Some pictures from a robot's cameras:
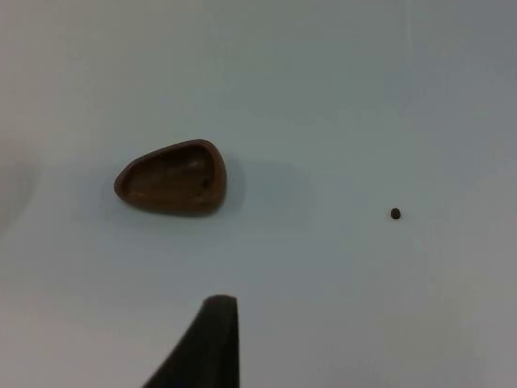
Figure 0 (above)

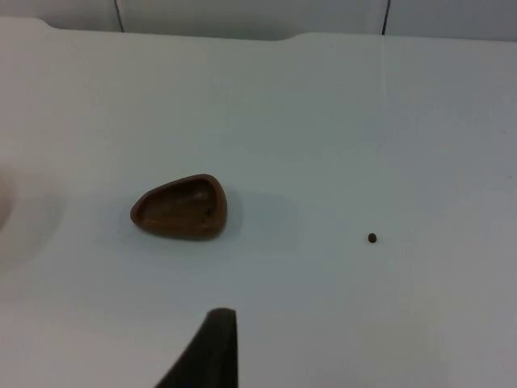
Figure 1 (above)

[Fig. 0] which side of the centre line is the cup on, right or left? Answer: left
